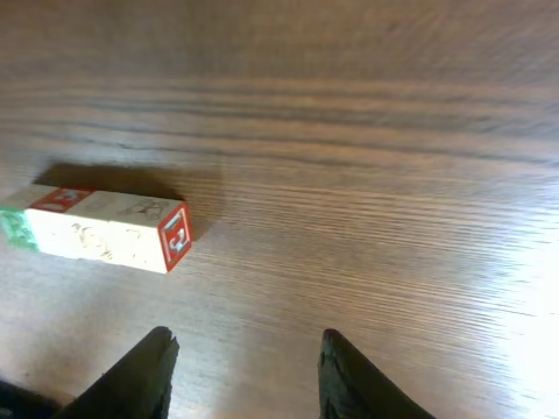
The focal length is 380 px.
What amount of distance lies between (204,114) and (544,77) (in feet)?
0.43

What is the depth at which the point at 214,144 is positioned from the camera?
18.3cm

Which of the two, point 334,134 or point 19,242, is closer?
point 334,134

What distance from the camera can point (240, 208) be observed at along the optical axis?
19.6cm

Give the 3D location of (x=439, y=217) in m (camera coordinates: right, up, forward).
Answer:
(0.068, -0.003, 0.168)

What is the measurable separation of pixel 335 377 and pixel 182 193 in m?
0.15

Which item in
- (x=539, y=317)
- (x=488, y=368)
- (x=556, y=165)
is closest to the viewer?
(x=556, y=165)

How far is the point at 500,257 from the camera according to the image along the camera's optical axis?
169 millimetres

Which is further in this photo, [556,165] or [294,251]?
[294,251]

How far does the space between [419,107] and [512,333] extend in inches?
4.56

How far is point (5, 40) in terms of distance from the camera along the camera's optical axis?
7.45 inches

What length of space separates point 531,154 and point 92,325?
12.15 inches

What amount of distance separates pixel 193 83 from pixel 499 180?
0.13 m

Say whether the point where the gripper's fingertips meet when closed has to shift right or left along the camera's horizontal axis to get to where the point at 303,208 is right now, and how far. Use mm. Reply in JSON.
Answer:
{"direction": "right", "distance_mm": 20}

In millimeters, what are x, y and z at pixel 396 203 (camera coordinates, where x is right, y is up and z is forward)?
(51, 3, 171)

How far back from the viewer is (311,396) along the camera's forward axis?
9.87 inches

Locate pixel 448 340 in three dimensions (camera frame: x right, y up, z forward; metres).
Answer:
(0.084, -0.065, 0.197)

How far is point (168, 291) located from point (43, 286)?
127 millimetres

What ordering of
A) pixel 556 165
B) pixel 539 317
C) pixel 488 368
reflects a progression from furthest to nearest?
pixel 488 368 → pixel 539 317 → pixel 556 165

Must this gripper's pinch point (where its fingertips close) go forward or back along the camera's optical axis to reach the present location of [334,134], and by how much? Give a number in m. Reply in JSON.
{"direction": "forward", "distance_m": 0.070}

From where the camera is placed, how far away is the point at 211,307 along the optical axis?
0.24m

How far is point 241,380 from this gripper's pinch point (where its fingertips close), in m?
0.19

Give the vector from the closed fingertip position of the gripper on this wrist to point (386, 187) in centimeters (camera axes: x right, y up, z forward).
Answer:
(5.5, 4.4, 7.4)

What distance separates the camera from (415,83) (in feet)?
0.48

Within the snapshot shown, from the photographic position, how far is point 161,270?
190 millimetres

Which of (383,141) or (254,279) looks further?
(254,279)

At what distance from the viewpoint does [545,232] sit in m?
0.16
